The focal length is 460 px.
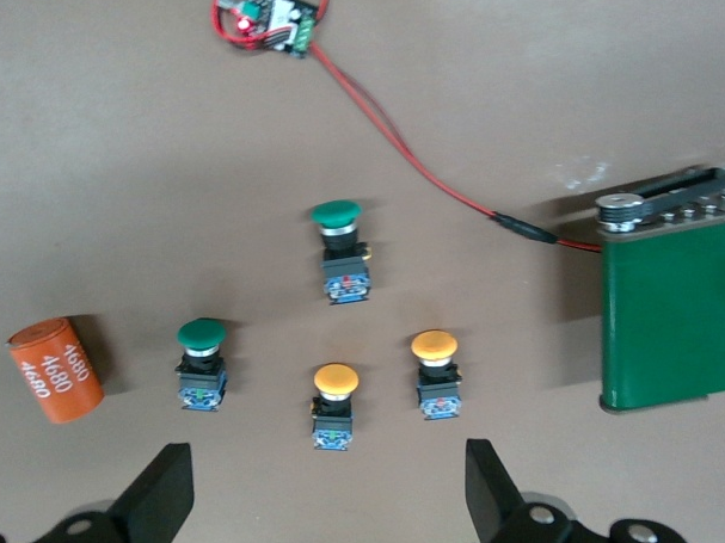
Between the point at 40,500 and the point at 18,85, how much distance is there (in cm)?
41.0

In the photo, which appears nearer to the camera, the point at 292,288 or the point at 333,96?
the point at 333,96

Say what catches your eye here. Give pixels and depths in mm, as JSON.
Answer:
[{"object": "orange cylinder", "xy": [55, 369], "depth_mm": 375}]

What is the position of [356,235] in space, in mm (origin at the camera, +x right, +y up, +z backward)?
(-5, 28, -361)

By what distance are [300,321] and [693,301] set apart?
0.309m

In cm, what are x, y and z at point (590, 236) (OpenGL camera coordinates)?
(19.3, 2.9, -39.1)

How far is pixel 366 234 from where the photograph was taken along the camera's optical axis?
1.260ft

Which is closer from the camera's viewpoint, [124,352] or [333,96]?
[333,96]

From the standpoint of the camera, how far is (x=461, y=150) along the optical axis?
0.361 m

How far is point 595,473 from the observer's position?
0.492m

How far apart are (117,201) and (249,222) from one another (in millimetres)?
104

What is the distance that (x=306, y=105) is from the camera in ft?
1.128

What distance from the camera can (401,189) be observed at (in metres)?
0.371

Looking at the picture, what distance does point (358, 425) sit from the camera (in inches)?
17.95

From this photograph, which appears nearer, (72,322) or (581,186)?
(581,186)

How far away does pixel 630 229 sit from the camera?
0.323 meters

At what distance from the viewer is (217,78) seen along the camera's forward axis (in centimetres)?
33.4

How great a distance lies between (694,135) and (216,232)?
15.27 inches
